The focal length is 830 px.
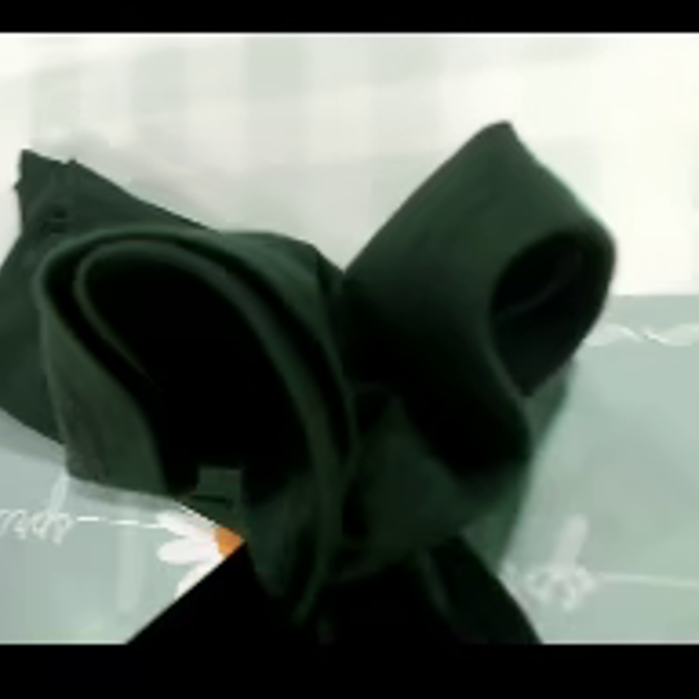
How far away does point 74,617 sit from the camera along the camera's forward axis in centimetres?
52.8

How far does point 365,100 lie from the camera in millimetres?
482

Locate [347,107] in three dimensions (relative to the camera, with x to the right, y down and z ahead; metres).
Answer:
(-0.001, -0.139, 0.485)

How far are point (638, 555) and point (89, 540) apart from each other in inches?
13.01

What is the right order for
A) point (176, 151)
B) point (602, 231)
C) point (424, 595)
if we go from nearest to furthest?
point (424, 595) → point (602, 231) → point (176, 151)

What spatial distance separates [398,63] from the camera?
0.48 metres

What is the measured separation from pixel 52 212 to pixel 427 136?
0.806ft

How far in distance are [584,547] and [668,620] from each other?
0.05 m

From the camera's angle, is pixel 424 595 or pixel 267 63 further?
pixel 267 63

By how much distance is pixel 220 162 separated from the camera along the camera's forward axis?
51.2 cm

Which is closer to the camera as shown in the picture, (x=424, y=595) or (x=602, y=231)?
(x=424, y=595)

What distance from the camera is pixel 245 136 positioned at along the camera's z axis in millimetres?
507

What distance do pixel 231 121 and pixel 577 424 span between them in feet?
0.89

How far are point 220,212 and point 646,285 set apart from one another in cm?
24.5

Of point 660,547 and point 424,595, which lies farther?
point 660,547

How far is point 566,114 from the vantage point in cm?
44.4

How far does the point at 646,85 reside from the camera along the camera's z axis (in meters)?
0.43

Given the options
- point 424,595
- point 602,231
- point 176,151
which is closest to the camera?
point 424,595

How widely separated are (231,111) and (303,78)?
5.0 centimetres

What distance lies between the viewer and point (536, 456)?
43.6 cm

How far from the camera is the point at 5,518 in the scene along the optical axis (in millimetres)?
552

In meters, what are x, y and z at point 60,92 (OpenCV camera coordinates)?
(-0.195, -0.173, 0.558)

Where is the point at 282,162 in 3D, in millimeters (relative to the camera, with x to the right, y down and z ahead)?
(-40, -111, 497)
